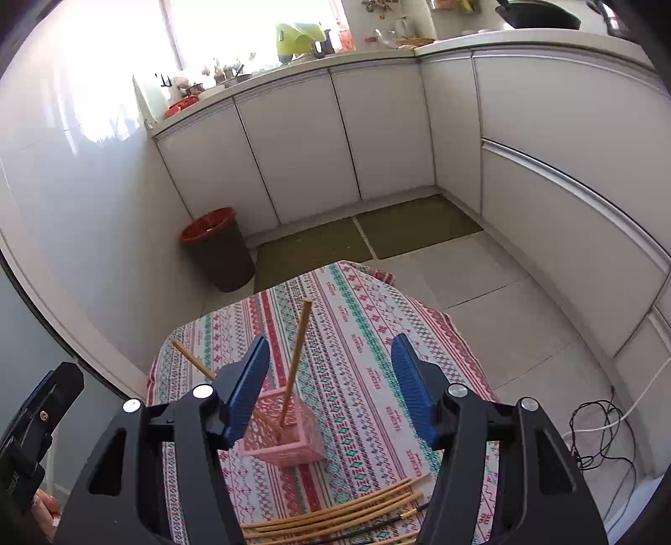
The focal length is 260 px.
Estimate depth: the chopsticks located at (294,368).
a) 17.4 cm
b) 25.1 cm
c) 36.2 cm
b)
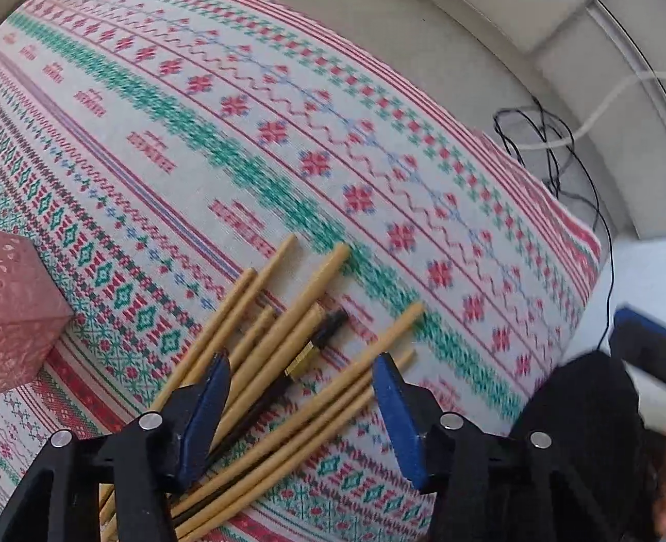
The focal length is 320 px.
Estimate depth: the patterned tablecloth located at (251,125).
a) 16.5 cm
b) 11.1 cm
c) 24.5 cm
a)
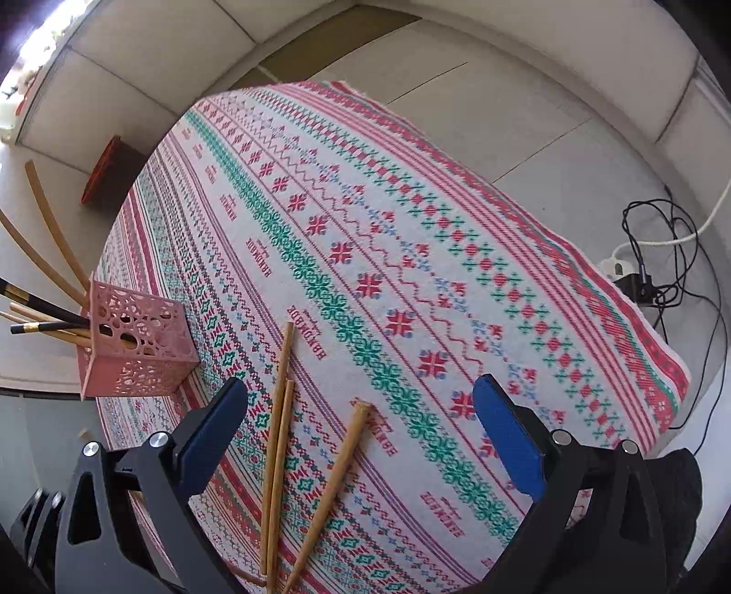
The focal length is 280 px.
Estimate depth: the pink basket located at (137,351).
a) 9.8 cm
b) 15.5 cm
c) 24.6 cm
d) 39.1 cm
b)
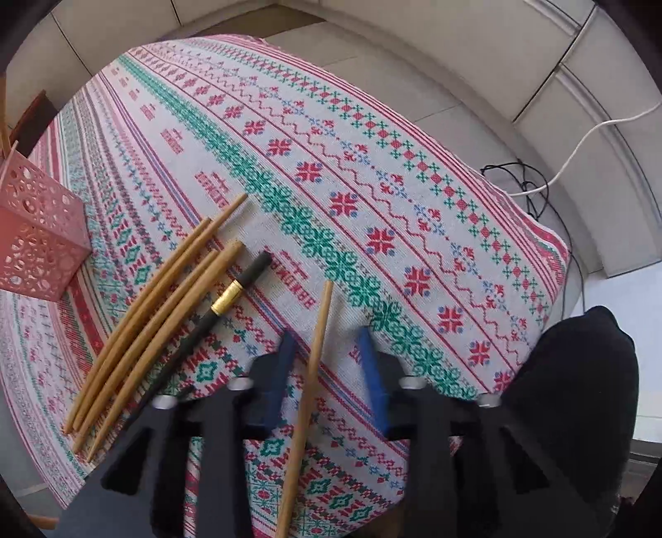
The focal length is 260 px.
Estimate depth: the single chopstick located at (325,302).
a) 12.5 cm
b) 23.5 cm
a)
